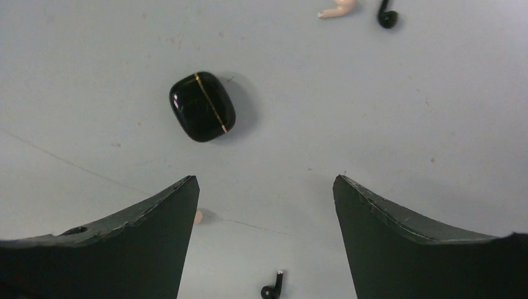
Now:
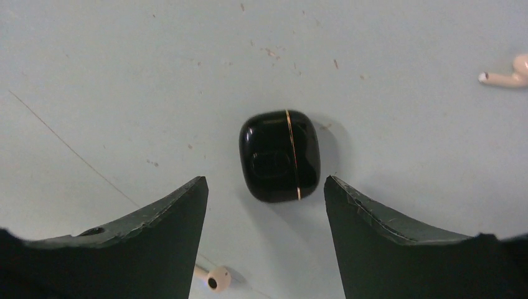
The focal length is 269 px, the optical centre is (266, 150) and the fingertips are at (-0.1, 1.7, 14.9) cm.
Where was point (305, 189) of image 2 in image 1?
[227, 124]
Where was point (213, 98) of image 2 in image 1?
[144, 83]
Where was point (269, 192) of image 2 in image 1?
[204, 135]
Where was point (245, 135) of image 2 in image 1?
[172, 99]
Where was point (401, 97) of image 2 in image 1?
[274, 43]
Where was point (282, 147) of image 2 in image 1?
[199, 96]
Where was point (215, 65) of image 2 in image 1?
[138, 60]
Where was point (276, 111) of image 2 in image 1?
[188, 76]
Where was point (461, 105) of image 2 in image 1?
[316, 36]
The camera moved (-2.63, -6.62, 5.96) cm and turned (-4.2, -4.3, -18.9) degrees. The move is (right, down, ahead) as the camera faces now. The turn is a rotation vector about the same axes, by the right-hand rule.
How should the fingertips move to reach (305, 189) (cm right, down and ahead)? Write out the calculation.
In image 1: (227, 124)
Lens distortion: small
Without the rotation = (227, 124) rotated by (4.2, 4.3, 18.9) degrees = (261, 96)
Disparity in y = 96 - 189 = -93 px
Pixels from centre = 96 - 150 = -54 px
Depth = (focal length × move down - pixels from centre × move ahead) / disparity = (269 × (-6.62) - (-54) × 5.96) / (-93) = (-1780.78 - (-321.84)) / (-93) = -1458.94 / (-93) = 15.7 cm
Right of the camera = (x - centre x) × depth / focal length = (305 - 266) × 15.7 / 269 = 2.3 cm
Down from the camera = (y - centre y) × depth / focal length = (189 - 150) × 15.7 / 269 = 2.3 cm
Offset = (right, down, depth) - fingertips = (2.3, 2.3, 15.7) - (-0.1, 1.7, 14.9) = (2.4, 0.6, 0.8) cm
Between the fingers? maybe
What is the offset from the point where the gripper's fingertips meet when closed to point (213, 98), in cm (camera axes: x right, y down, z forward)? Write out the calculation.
In image 1: (144, 83)
Lens distortion: small
Without the rotation = (144, 83) rotated by (4.2, 4.3, 18.9) degrees = (196, 31)
Disparity in y = 31 - 98 = -67 px
Pixels from centre = 31 - 150 = -119 px
Depth = (focal length × move down - pixels from centre × move ahead) / disparity = (269 × (-6.62) - (-119) × 5.96) / (-67) = (-1780.78 - (-709.24)) / (-67) = -1071.54 / (-67) = 16.0 cm
Right of the camera = (x - centre x) × depth / focal length = (213 - 266) × 16.0 / 269 = -3.2 cm
Down from the camera = (y - centre y) × depth / focal length = (98 - 150) × 16.0 / 269 = -3.1 cm
Offset = (right, down, depth) - fingertips = (-3.2, -3.1, 16.0) - (-0.1, 1.7, 14.9) = (-3.1, -4.8, 1.1) cm
Between the fingers? no
